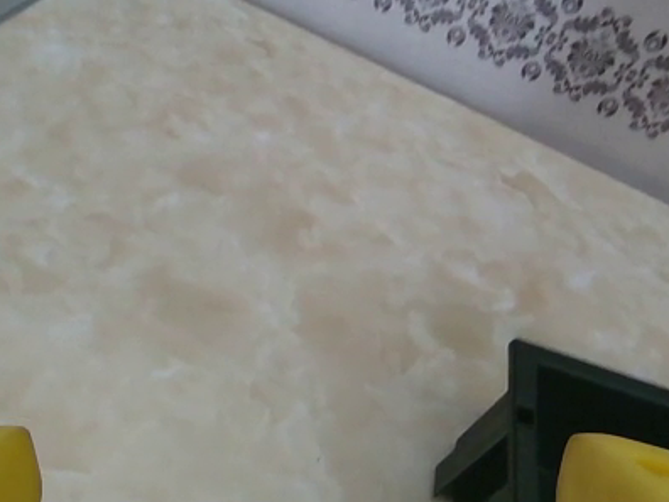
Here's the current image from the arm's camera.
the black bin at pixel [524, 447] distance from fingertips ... 16.9 centimetres
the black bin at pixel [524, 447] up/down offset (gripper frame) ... 10.3 centimetres down
